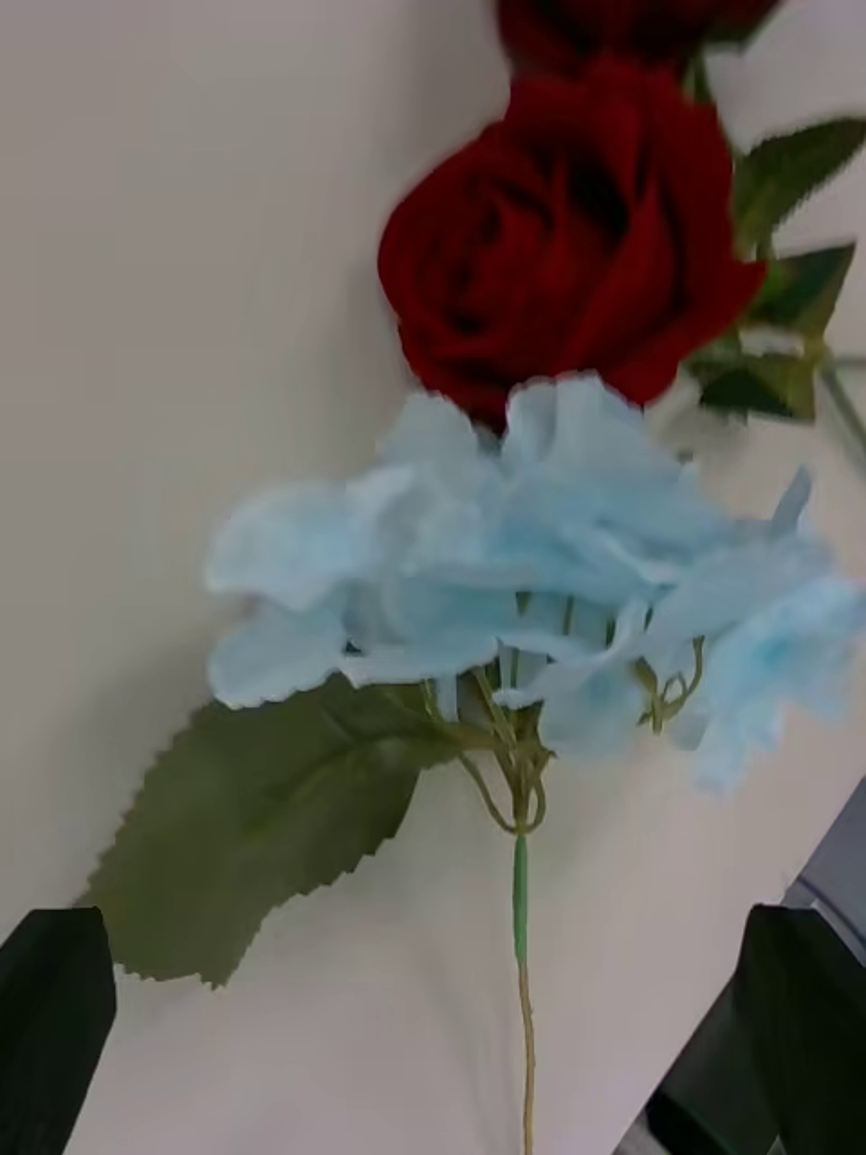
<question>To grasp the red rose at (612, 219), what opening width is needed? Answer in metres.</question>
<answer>0.076 m.</answer>
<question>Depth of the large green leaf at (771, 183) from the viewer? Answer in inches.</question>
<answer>8.1 in.</answer>
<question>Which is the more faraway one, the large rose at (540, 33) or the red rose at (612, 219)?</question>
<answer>The large rose.</answer>
